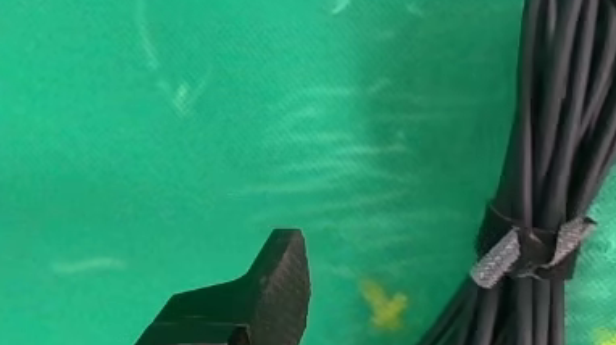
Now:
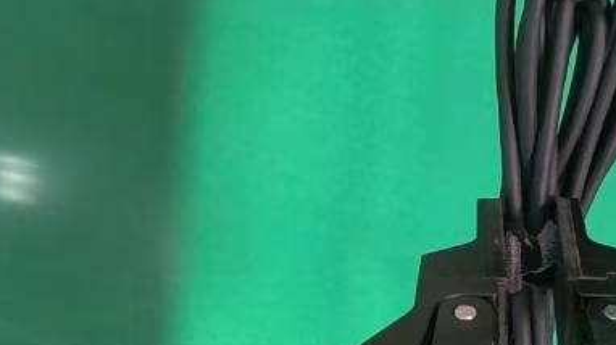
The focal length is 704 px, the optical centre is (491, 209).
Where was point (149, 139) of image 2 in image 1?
out of view
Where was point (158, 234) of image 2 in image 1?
out of view
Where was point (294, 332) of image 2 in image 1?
out of view
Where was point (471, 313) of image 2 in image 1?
on the gripper
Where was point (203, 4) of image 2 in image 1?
out of view
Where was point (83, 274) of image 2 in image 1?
out of view
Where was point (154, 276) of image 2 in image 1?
out of view
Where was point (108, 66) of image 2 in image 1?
out of view
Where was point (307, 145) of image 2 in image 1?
out of view
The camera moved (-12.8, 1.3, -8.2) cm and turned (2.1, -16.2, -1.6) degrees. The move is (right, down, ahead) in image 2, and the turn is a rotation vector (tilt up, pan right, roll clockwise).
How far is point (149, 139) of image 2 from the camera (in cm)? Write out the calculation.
In image 1: out of view, so can't triangulate
Depth by eye ≈ 37.5 cm
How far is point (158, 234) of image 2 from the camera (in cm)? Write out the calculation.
In image 1: out of view, so can't triangulate
Depth by eye ≈ 38.3 cm
